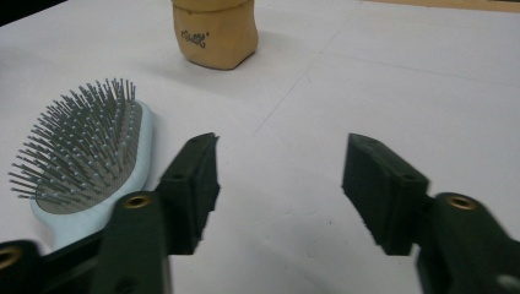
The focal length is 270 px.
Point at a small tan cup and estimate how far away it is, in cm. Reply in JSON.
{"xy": [214, 22], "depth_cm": 23.9}
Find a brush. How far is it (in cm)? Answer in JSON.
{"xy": [84, 156], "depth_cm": 15.7}
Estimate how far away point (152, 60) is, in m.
0.301
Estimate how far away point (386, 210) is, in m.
0.077
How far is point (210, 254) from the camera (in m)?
0.145
